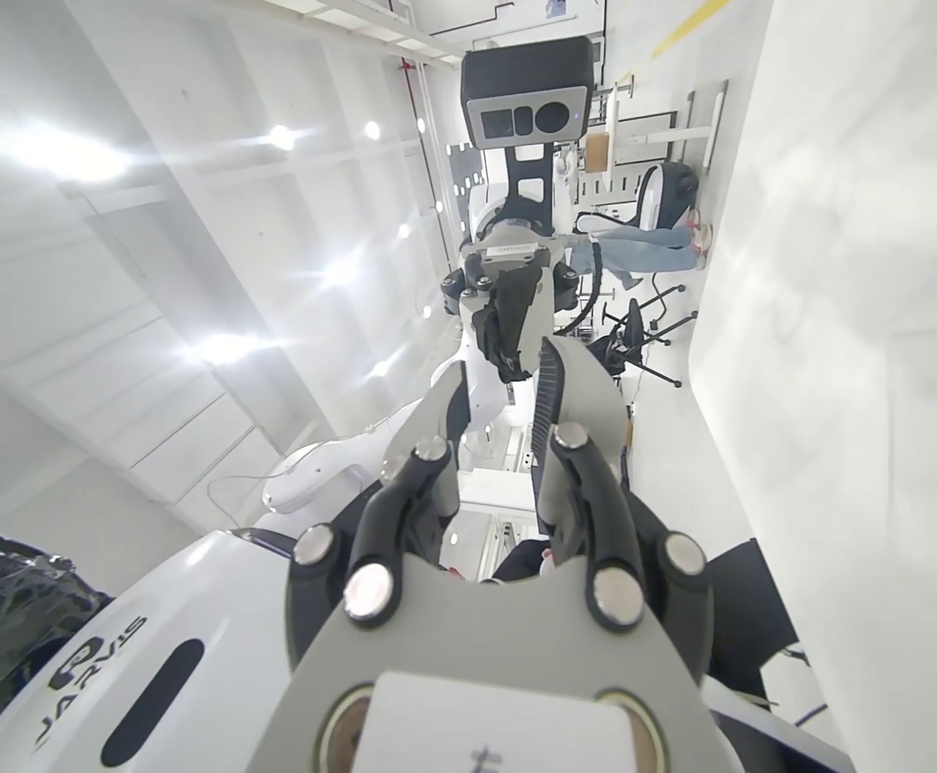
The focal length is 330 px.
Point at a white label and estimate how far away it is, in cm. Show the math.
Position in the image: (424, 723)
Edges: (366, 722), (629, 722)
Span in the image = 629 - 366 = 263 px
Physical span: about 3.7 cm
Distance from the camera = focal length * physical span / span in the image = 330 * 3.7 / 263 = 4.6 cm
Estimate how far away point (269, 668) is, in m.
0.293
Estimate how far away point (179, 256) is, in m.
3.625
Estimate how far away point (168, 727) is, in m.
0.251
